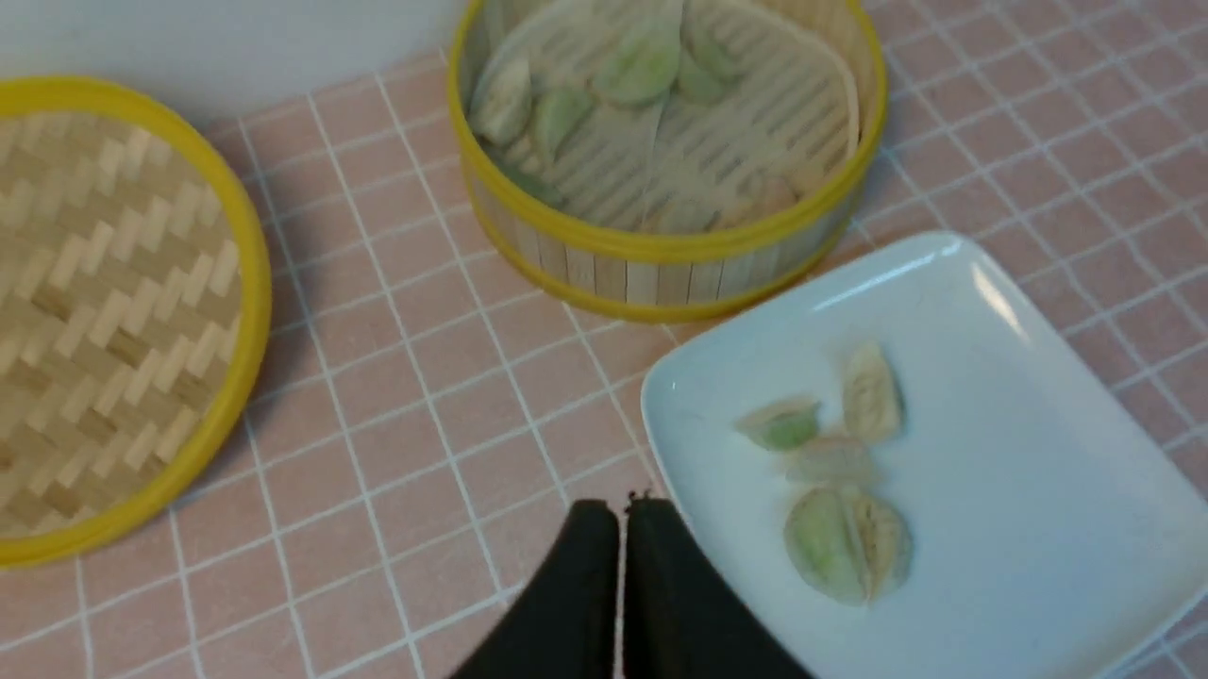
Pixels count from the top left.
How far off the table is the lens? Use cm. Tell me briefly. It's 43.6 cm up.
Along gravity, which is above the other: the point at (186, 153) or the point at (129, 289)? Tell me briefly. The point at (186, 153) is higher.
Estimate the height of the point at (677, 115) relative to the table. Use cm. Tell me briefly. Its height is 3.4 cm.
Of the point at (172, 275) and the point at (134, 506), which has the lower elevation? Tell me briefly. It's the point at (134, 506).
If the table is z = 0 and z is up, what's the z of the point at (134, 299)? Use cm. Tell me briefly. Its height is 3.1 cm.
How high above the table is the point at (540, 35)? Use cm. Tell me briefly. It's 3.8 cm up.
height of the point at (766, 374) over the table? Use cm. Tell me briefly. Its height is 0.0 cm.
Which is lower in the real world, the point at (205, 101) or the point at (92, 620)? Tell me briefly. It's the point at (92, 620).
